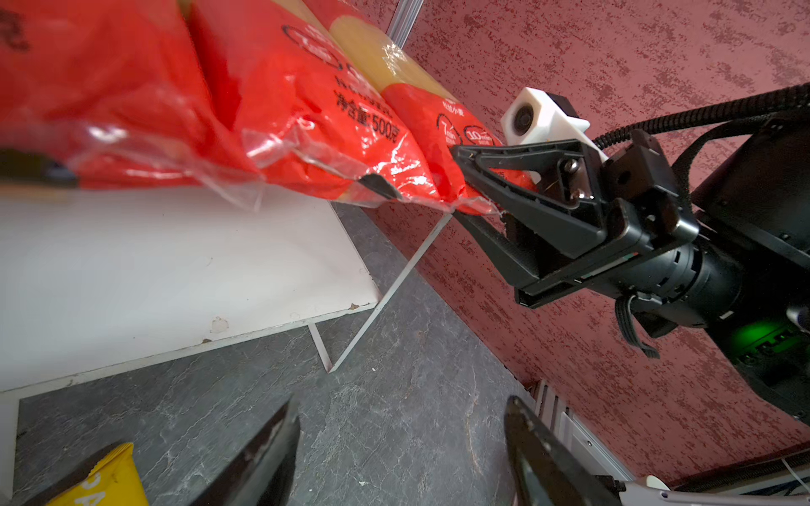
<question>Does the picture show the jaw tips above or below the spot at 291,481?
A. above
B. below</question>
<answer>A. above</answer>
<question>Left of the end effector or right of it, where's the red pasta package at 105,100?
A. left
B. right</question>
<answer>A. left</answer>
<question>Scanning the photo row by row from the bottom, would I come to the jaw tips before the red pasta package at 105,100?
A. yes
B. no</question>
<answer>A. yes</answer>
